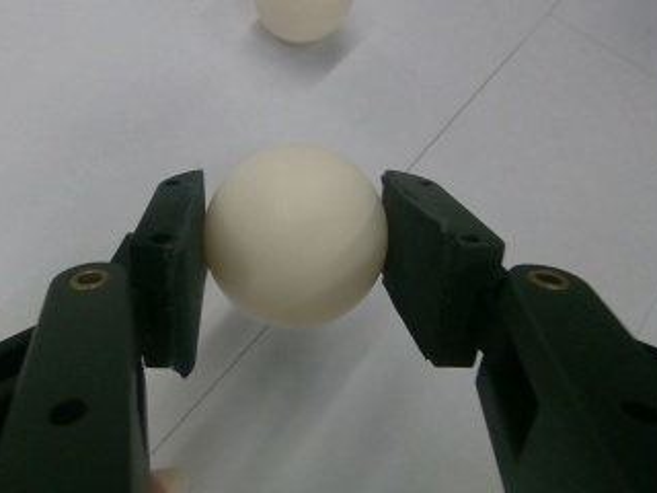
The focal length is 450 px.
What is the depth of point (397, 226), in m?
0.104
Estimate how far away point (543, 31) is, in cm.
19.8
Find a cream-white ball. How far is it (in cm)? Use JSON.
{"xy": [296, 235], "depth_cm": 9.4}
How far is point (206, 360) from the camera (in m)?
0.133
